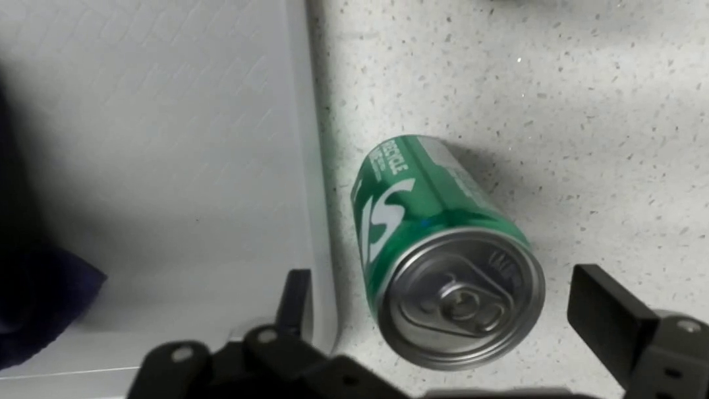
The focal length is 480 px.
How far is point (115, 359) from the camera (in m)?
0.28
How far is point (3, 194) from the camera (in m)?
0.23
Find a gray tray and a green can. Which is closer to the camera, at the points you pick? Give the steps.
Gray tray: pixel (188, 146), depth: about 22.8 cm
Green can: pixel (441, 257), depth: about 14.4 cm
Depths: 14.4 < 22.8
Closer to the camera: green can
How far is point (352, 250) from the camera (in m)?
0.26
